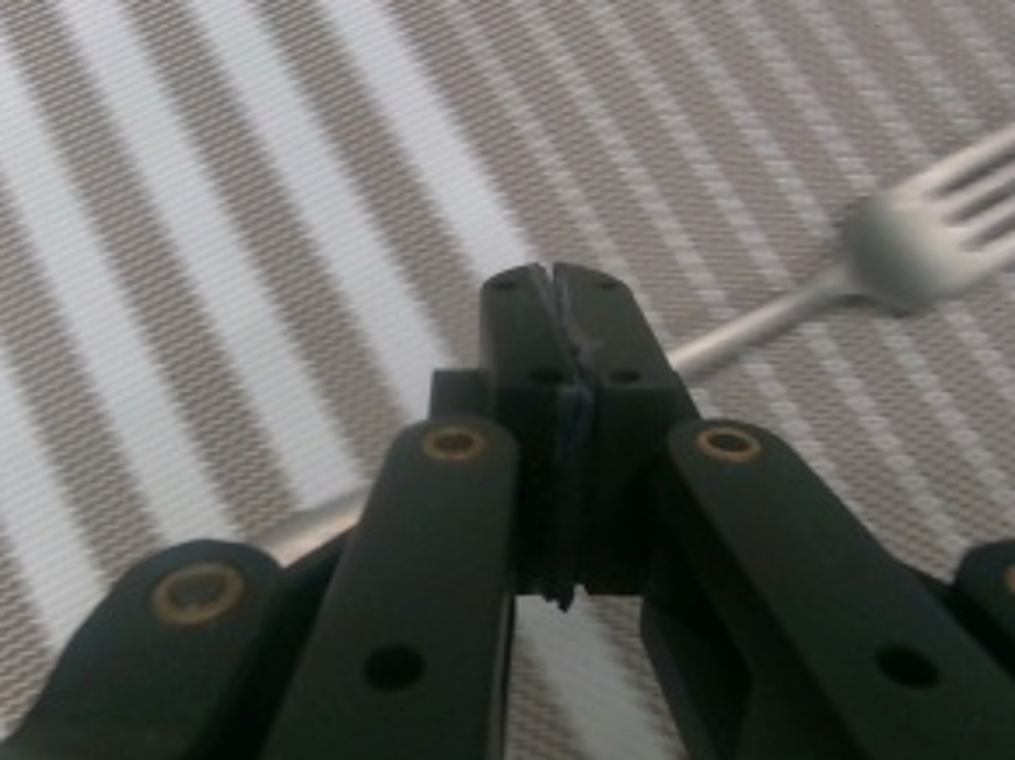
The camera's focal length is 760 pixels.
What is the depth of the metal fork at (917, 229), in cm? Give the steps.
Actual span ~ 2.3 cm
Edge pixels: (895, 186), (951, 295)
Apparent span = sqrt((951 - 895)**2 + (295 - 186)**2) = 123 px
Distance from the camera = focal length * actual span / apparent span = 760 * 2.3 / 123 = 14.2 cm
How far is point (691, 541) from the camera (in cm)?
7.3
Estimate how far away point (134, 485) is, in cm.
12.3
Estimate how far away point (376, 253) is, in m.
0.13
